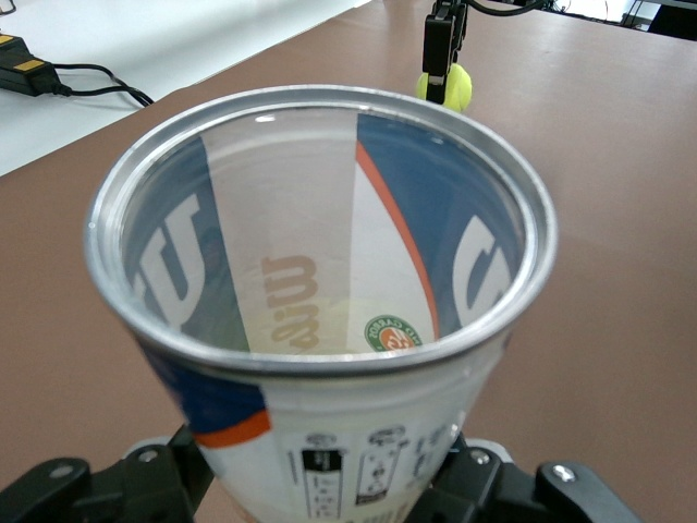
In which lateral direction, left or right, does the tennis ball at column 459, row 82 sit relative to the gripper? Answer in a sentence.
With the gripper as reference, the tennis ball at column 459, row 82 sits to the right.

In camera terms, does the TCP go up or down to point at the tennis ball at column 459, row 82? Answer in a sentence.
For pointing at the tennis ball at column 459, row 82, the required shift in the wrist image is up.

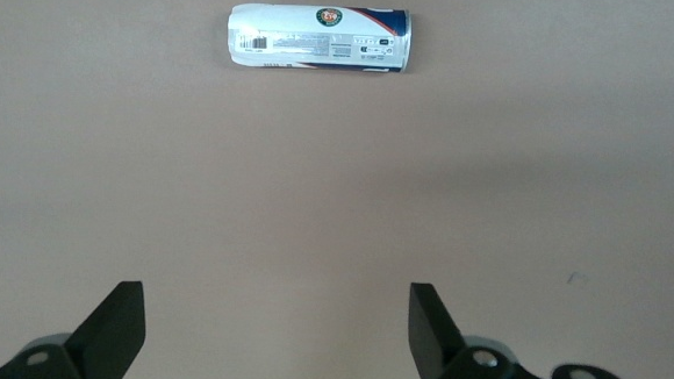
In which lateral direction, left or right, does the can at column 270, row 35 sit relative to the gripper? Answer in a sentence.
With the gripper as reference, the can at column 270, row 35 sits to the left.

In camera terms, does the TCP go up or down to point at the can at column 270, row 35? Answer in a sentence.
For pointing at the can at column 270, row 35, the required shift in the wrist image is up.

